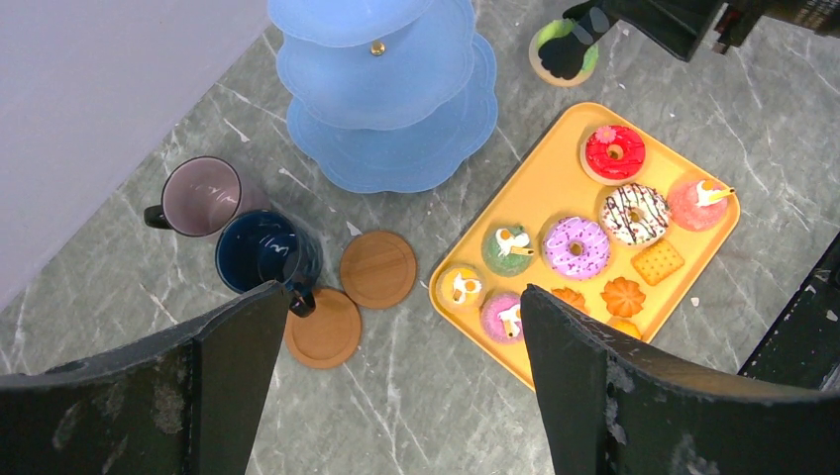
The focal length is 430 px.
> What's the approach-axis offset to the dark-blue mug @ (265, 252) from the fingertips, in metres? Return JSON.
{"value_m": 0.225}
> How far do I shift left or right to line up with the mauve mug @ (202, 195), in metres? Return JSON. Positive means right.
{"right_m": -0.245}
> gripper has to go left to reach the dark-blue mug @ (265, 252)? Return JSON.
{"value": true}
> In the approach direction, what's the distance between the fingertips and the mauve mug @ (202, 195), in metres? Return JSON.
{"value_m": 0.265}
